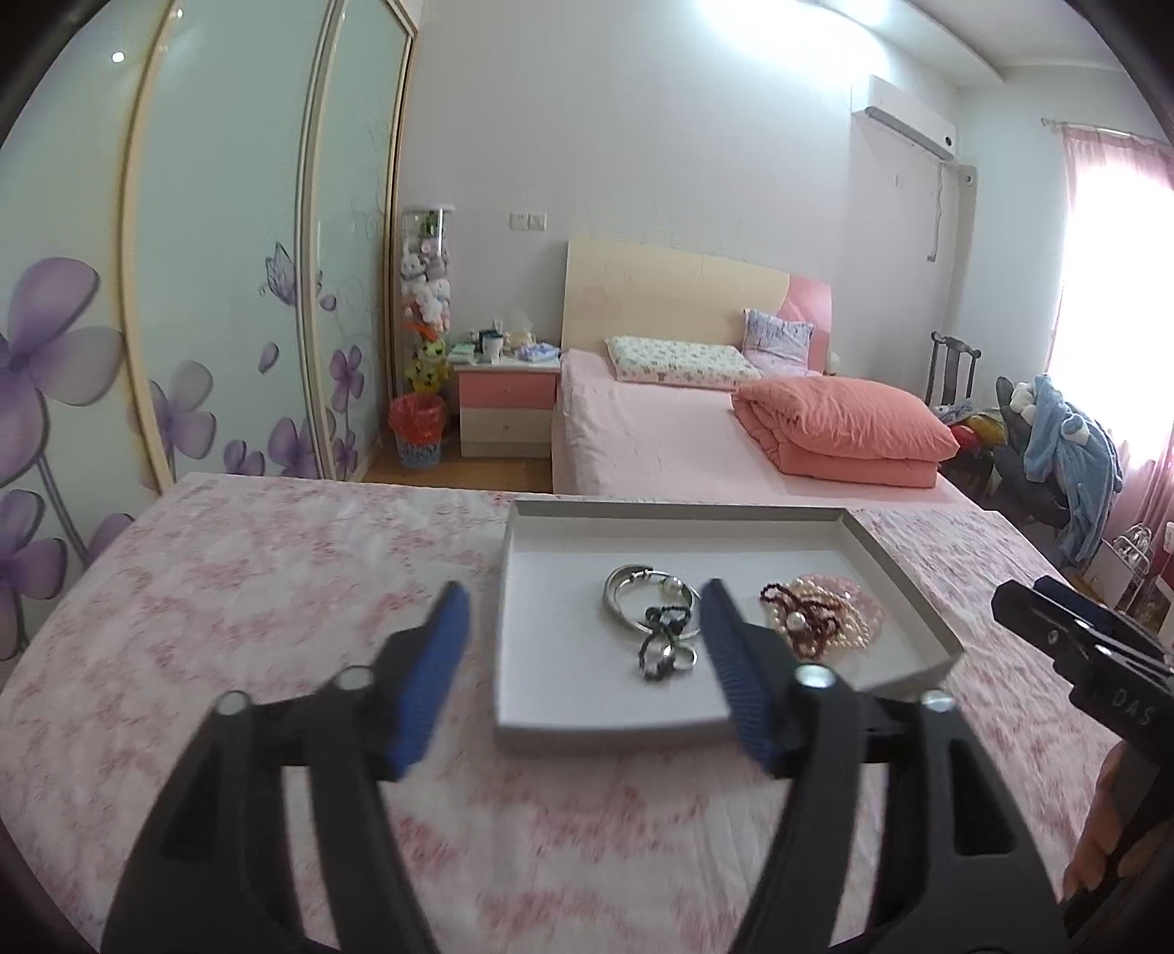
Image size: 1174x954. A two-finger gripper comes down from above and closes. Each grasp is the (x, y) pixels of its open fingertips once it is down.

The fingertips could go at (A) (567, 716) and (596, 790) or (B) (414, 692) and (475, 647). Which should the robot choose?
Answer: A

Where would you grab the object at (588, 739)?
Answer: [[536, 784], [593, 719]]

